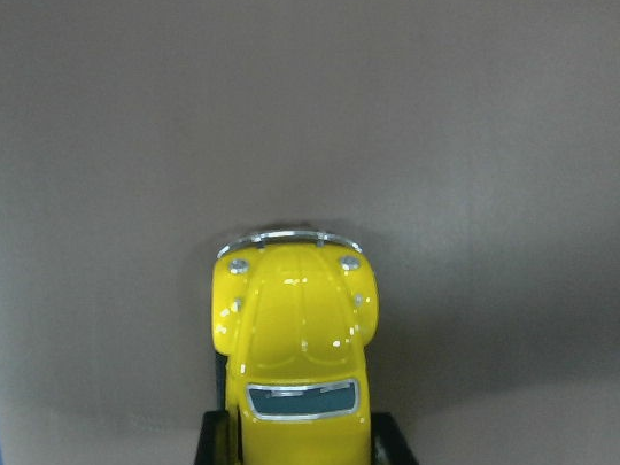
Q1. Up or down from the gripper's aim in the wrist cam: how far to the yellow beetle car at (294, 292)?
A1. 4.7 cm up

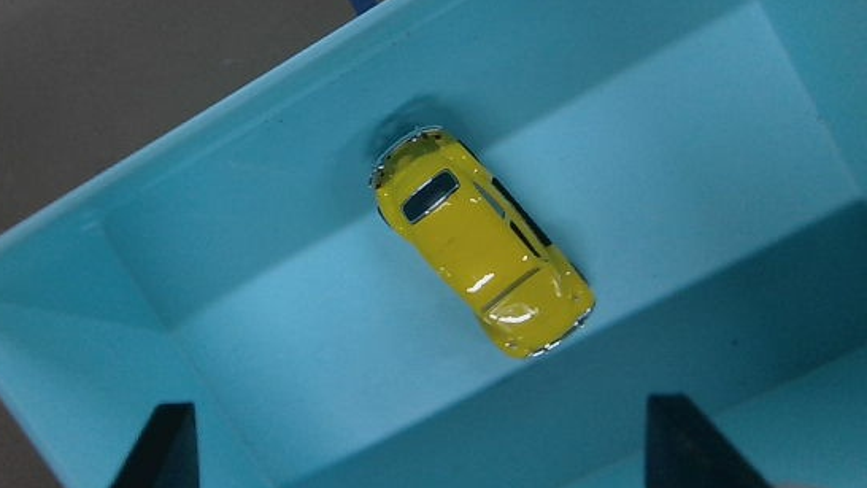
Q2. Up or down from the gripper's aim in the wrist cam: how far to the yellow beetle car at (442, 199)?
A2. 2.7 cm up

